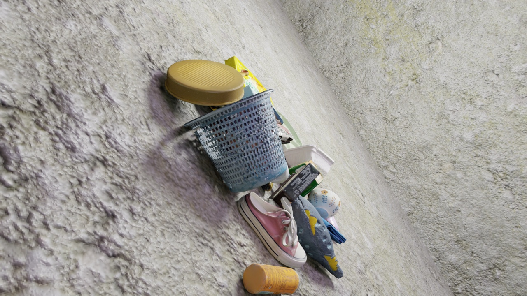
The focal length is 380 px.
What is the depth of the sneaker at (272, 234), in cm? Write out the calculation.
Edge pixels: (250, 191), (304, 263)
Actual span parallel to the image plane ≈ 22.0 cm
Span in the image = √((304 − 250)² + (263 − 191)²) = 90 px
Distance = focal length × actual span ÷ span in the image = 380 × 22.0 ÷ 90 = 92.9 cm
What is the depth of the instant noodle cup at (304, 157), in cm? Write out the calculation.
Edge pixels: (283, 151), (333, 164)
Actual span parallel to the image plane ≈ 18.2 cm
Span in the image = √((333 − 283)² + (164 − 151)²) = 52 px
Distance = focal length × actual span ÷ span in the image = 380 × 18.2 ÷ 52 = 133.0 cm
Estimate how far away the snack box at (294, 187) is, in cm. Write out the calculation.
Edge pixels: (276, 203), (314, 166)
Actual span parallel to the image plane ≈ 14.5 cm
Span in the image = √((314 − 276)² + (203 − 166)²) = 53 px
Distance = focal length × actual span ÷ span in the image = 380 × 14.5 ÷ 53 = 104.0 cm
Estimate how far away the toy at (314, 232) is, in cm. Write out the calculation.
Edge pixels: (299, 195), (339, 278)
Actual span parallel to the image plane ≈ 26.4 cm
Span in the image = √((339 − 299)² + (278 − 195)²) = 92 px
Distance = focal length × actual span ÷ span in the image = 380 × 26.4 ÷ 92 = 109.0 cm
